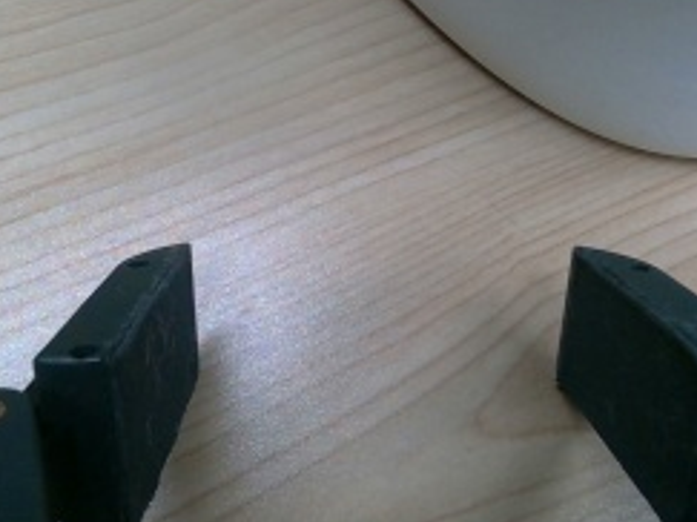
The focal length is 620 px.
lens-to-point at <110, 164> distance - 12.5 cm
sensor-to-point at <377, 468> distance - 9.8 cm
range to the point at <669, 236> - 12.4 cm
